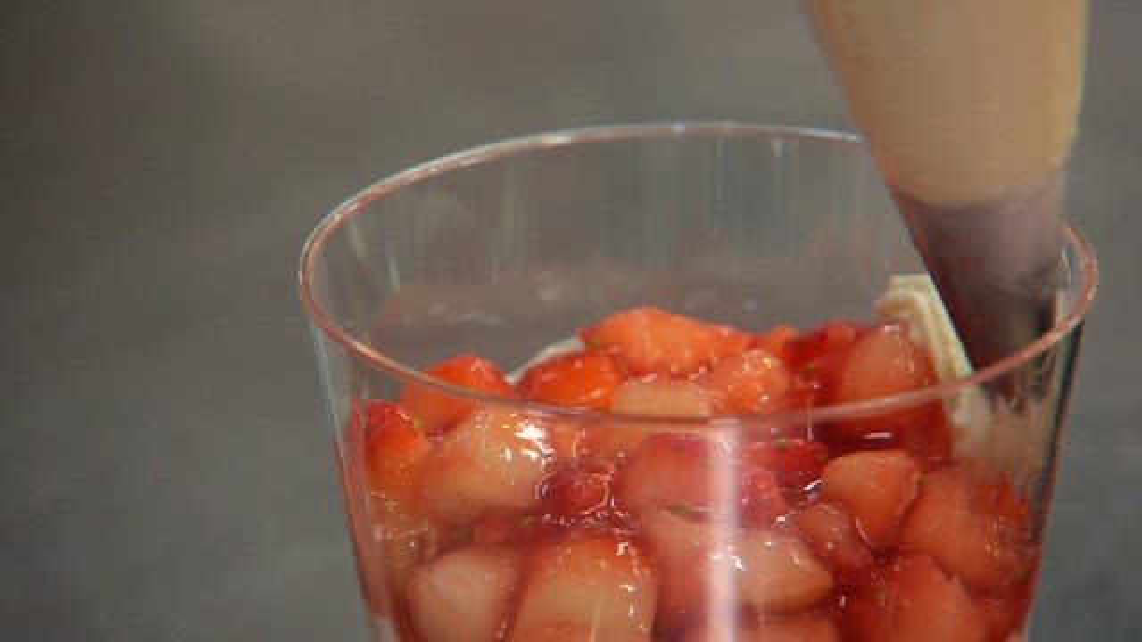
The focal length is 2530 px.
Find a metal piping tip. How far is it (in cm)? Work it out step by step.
Location: (993, 264)
Edge pixels: (978, 204), (1016, 384)
Span in the image = √((1016 − 978)² + (384 − 204)²) = 184 px
Actual span ≈ 1.8 cm
Distance from the camera = focal length × actual span / span in the image = 2530 × 1.8 / 184 = 24.8 cm
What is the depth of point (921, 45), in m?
0.225
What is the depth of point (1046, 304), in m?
0.254
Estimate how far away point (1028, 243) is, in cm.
24.6
